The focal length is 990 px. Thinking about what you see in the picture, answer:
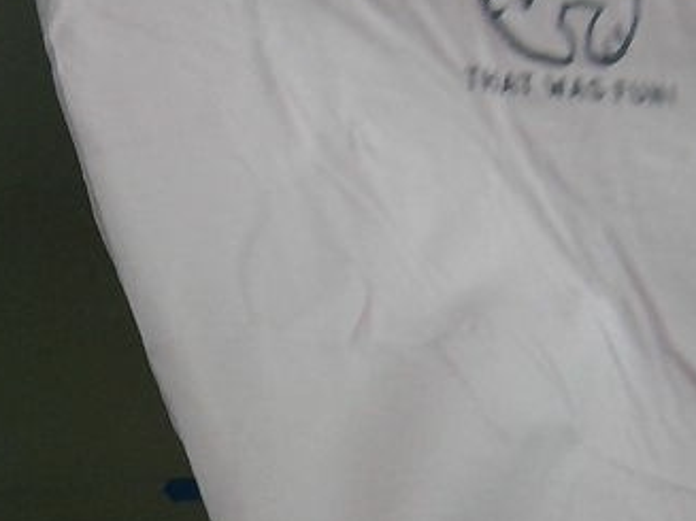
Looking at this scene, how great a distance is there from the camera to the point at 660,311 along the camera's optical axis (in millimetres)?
471

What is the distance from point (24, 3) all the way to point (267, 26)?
0.324 feet

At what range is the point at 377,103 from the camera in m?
0.423

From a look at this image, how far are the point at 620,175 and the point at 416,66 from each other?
11.2cm

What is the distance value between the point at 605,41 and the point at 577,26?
0.016 meters

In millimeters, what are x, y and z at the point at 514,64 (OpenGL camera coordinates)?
(73, 86, -455)

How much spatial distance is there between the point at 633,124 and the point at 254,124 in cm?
18.8

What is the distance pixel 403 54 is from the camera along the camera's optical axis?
434mm

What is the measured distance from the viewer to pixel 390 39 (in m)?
0.432

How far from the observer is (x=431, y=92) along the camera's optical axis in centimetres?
43.7

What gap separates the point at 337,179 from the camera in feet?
1.315

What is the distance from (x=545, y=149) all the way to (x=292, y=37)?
12.8 centimetres

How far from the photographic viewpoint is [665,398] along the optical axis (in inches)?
18.17

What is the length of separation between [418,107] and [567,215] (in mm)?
87

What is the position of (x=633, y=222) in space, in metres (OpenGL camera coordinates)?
(0.130, 0.017, -0.473)

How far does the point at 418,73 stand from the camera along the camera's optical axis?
0.436 meters

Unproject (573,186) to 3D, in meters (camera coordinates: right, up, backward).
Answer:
(0.101, 0.033, -0.464)

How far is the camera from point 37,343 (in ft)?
1.289
